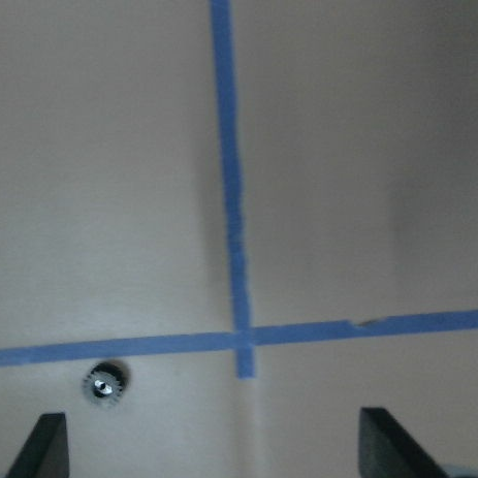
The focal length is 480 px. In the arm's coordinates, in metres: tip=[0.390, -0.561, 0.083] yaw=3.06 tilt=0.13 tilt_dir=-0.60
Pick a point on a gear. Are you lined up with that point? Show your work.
Gear: at (104, 384)
Spot straight below the gripper: (217, 349)
Error right in the picture ≈ -0.061 m
Error up in the picture ≈ -0.019 m
Picture right, in the arm's axes = (cos(yaw), sin(yaw)) = (cos(3.06), sin(3.06)) = (-0.997, 0.082)
Picture up, in the arm's axes = (-sin(yaw), cos(yaw)) = (-0.082, -0.997)
Move = error right * picture right + error up * picture up = -0.061 * (-0.997, 0.082) + (-0.019) * (-0.082, -0.997) = (0.062, 0.014) m
New position = tip + move = (0.390, -0.561) + (0.062, 0.014) = (0.452, -0.547) m
Distance to move = sqrt(0.062^2 + 0.014^2) = 0.064 m
Lined up (within 0.02 m)? 0.064 >= 0.02, so no
